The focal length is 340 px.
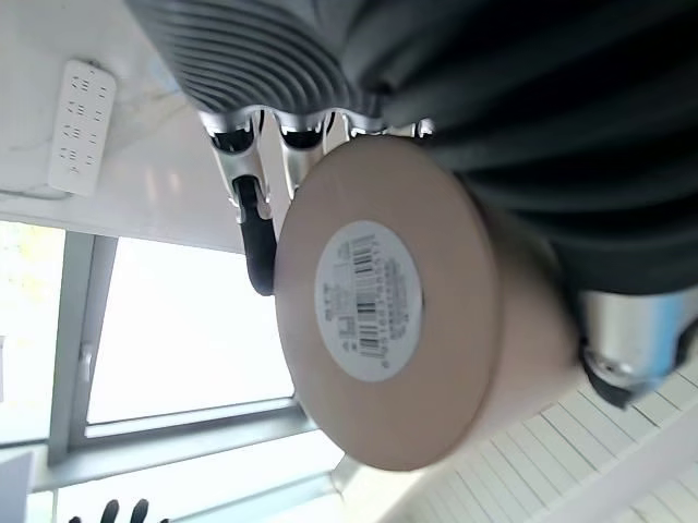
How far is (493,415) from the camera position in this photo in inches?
2.75

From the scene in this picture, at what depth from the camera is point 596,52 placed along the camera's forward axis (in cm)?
4.4

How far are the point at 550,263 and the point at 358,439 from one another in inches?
2.60

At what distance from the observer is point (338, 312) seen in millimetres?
94

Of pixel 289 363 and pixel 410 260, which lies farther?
pixel 289 363

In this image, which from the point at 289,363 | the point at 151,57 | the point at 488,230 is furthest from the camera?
the point at 151,57

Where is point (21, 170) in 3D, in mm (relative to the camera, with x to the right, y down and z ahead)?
(-581, -193, 591)

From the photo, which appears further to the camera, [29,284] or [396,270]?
[29,284]

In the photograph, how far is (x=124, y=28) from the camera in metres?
0.551

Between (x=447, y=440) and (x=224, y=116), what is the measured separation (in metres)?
0.105

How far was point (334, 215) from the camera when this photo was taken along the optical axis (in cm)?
9.3

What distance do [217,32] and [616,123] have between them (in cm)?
7.3

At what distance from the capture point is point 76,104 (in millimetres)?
562

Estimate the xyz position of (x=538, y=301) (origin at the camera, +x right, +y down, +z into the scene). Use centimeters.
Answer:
(4.0, 0.4, 7.4)

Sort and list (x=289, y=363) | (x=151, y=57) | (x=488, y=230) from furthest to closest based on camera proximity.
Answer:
1. (x=151, y=57)
2. (x=289, y=363)
3. (x=488, y=230)

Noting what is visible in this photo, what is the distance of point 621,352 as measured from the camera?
74 millimetres

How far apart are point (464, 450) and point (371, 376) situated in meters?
0.027

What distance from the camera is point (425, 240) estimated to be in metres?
0.074

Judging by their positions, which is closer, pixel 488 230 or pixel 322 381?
pixel 488 230

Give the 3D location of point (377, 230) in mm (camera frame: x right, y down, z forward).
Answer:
(6, -12, 82)

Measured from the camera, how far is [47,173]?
24.09 inches
